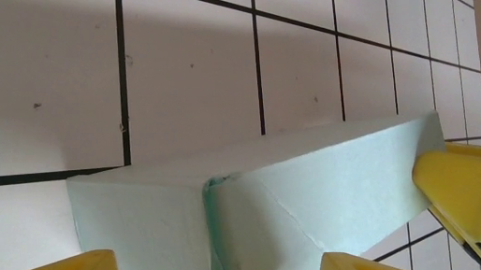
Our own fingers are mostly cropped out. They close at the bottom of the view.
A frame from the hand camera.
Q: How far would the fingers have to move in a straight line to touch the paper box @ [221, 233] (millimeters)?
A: About 11 millimeters straight-line.
